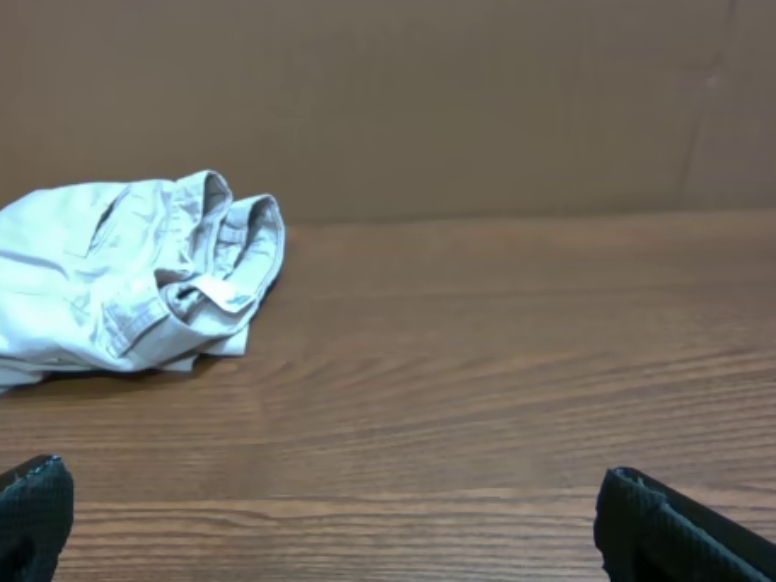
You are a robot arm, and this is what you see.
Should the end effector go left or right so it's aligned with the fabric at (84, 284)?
left

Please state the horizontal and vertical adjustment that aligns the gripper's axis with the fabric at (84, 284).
left by 19.2 cm, down by 10.7 cm

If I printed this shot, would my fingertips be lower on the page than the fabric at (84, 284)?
yes

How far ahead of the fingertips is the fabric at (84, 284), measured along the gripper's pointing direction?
30.7 cm

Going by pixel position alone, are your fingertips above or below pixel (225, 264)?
below

